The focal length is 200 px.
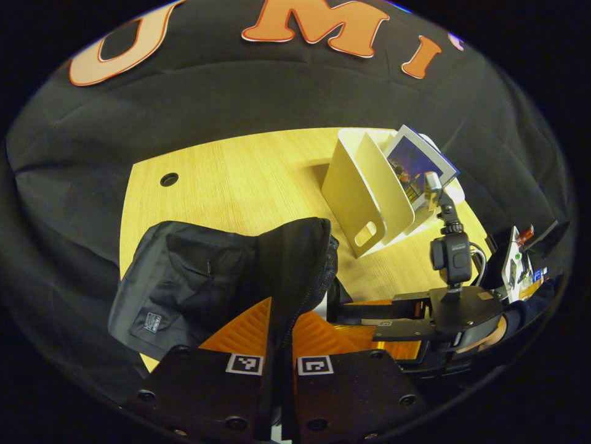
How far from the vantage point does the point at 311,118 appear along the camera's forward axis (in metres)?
0.607

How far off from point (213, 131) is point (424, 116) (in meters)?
0.847

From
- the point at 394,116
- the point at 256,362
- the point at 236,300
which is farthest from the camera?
the point at 394,116

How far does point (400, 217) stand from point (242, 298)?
0.342 metres

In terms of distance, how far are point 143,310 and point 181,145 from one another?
21.48 inches

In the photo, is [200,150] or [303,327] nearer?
[303,327]

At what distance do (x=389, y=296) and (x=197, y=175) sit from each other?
1.986 ft

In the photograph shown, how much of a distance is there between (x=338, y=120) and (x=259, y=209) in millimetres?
528

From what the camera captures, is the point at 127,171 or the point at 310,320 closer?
the point at 310,320

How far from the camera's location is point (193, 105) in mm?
387

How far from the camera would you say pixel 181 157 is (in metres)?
0.522

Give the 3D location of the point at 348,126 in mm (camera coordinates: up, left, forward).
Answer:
(449, -230, 715)

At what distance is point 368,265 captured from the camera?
0.416 meters

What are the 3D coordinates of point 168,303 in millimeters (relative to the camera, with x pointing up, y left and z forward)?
(-145, 194, 235)

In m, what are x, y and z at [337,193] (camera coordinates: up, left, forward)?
(0.072, -0.096, 0.434)

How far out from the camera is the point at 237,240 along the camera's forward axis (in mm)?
384

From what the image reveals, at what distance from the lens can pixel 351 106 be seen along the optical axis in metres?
0.589

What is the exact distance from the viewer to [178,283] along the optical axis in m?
0.276

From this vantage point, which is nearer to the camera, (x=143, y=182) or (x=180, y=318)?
(x=180, y=318)

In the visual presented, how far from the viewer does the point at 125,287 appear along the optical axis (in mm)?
224

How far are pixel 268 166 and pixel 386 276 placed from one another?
0.450 m

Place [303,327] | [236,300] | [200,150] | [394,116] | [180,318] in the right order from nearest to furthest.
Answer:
[303,327] < [180,318] < [236,300] < [200,150] < [394,116]

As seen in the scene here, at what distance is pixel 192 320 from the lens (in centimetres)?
23.1
